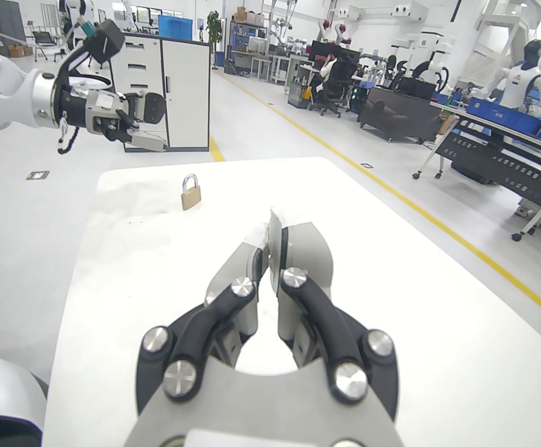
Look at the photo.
Question: Distance of the lock at (190, 192) from the lens?
A: 16.6 in B: 28.6 in C: 49.2 in D: 84.6 in
Answer: A

Question: What is the distance between the camera and the surface at (414, 172)?
A: 51.5 in B: 25.9 in C: 203.9 in D: 102.5 in
Answer: D

Question: Which has more distance from the camera: the surface at (135, 300) or the surface at (340, 160)?
A: the surface at (135, 300) B: the surface at (340, 160)
Answer: B

Question: how far is the surface at (340, 160) from the surface at (413, 241) in real life
A: 41.8 in B: 195.0 in C: 19.4 in D: 90.3 in
Answer: D

